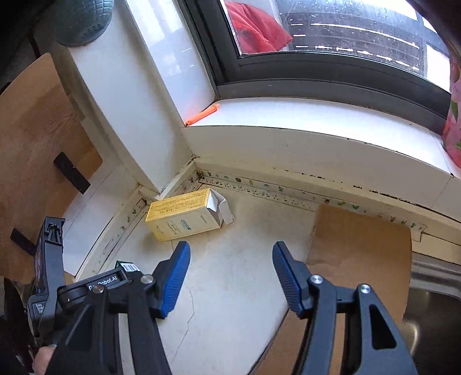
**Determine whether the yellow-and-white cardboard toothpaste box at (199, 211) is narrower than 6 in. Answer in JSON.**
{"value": true}

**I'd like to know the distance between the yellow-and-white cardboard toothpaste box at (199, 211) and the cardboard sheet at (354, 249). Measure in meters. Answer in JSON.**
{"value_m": 0.216}

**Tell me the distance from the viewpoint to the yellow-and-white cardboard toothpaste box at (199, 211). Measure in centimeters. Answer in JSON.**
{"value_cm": 23.8}

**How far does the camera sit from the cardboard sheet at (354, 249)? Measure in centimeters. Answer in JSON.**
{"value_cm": 17.9}

